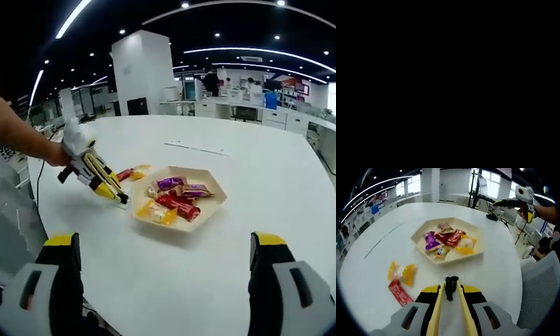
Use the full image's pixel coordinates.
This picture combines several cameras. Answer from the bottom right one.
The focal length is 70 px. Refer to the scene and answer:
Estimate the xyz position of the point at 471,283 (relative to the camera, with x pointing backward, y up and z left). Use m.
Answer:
(-0.146, -0.065, -0.045)

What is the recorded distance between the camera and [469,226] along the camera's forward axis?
0.828 ft

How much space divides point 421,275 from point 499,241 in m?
0.305

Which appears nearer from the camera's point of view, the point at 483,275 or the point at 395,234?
the point at 483,275

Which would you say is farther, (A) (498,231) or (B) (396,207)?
(B) (396,207)

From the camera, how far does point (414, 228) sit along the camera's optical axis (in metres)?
0.274

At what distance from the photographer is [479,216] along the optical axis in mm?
410

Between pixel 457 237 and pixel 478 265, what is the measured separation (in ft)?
0.326

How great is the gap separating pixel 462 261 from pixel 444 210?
405mm

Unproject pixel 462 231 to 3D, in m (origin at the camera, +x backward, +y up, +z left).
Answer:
(-0.238, 0.073, -0.041)

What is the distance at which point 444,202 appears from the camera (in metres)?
3.607

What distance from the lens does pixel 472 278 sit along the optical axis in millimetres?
154

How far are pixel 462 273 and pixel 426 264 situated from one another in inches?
3.49

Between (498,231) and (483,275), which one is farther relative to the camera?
(498,231)

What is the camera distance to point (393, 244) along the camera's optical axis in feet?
0.687

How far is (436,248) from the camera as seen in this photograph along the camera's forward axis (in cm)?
18.2

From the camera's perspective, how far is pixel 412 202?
2042 mm
